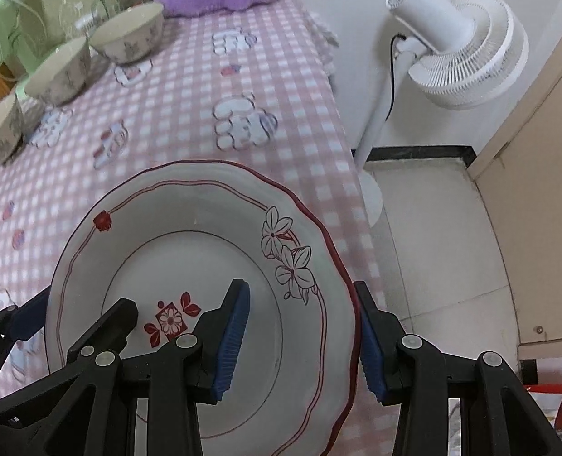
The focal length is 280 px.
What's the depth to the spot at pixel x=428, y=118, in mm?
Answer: Approx. 846 millimetres
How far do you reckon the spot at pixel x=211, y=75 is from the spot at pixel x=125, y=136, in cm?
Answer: Approx. 12.7 centimetres
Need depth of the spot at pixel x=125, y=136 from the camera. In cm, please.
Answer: Approx. 27.0 centimetres
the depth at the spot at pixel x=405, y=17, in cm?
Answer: Approx. 34.0 centimetres
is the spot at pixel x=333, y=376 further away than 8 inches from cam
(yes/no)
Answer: No
